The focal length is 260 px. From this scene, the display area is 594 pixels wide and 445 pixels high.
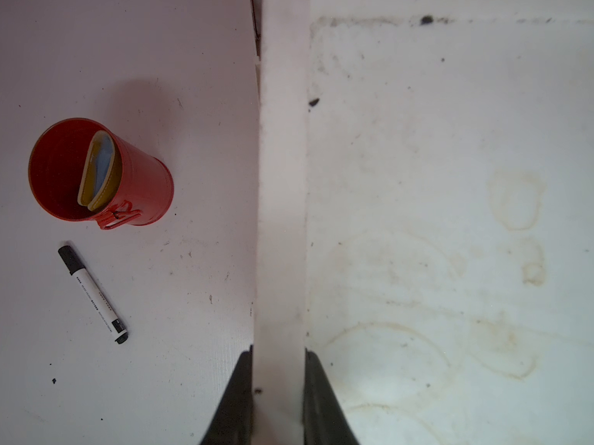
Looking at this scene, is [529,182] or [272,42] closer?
[272,42]

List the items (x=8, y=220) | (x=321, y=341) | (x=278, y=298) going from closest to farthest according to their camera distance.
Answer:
(x=278, y=298)
(x=321, y=341)
(x=8, y=220)

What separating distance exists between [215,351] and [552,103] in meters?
0.369

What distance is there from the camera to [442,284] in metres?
0.110

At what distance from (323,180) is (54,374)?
1.505 ft

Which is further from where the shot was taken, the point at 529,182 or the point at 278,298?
the point at 529,182

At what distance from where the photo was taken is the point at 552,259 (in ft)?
0.372

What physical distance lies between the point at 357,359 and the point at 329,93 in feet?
0.334

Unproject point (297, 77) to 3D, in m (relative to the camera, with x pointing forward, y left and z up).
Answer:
(0.073, 0.000, 0.038)

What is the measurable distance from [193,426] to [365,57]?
41.9 centimetres

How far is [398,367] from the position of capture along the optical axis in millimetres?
107

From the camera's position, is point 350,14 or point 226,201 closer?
point 350,14

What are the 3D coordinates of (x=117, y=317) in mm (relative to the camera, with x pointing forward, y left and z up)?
(327, 242, -120)

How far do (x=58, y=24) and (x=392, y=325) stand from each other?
1.809 ft

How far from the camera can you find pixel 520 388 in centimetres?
11.1

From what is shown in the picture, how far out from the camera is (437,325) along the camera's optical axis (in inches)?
4.30

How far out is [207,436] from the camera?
0.199ft

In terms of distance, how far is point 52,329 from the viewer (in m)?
0.327

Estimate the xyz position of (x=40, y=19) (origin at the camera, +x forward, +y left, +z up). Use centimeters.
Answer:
(34.4, 37.8, 28.0)

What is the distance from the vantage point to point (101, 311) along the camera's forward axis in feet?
1.061

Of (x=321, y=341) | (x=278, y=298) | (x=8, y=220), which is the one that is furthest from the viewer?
(x=8, y=220)

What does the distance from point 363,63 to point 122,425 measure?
18.24 inches

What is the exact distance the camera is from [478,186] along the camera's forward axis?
112 millimetres
